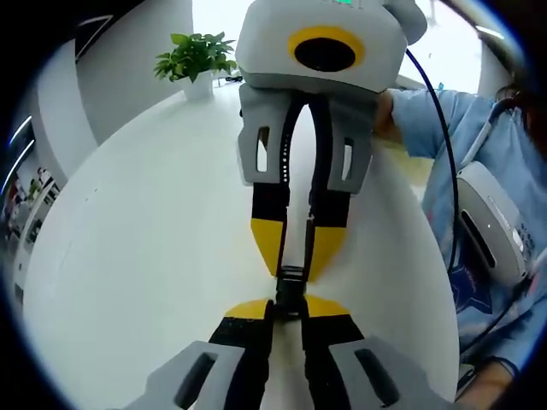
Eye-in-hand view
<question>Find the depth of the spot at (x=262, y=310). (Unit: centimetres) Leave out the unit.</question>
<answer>8.4</answer>
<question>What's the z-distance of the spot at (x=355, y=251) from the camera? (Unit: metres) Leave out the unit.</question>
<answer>0.150</answer>
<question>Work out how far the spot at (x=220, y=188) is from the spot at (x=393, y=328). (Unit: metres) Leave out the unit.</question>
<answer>0.231</answer>
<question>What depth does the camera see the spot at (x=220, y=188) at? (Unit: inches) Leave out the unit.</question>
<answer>8.3</answer>
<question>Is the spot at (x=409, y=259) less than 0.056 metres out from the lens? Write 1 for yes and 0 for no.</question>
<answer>0</answer>
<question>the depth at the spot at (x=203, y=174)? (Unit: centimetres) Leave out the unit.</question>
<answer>23.1</answer>
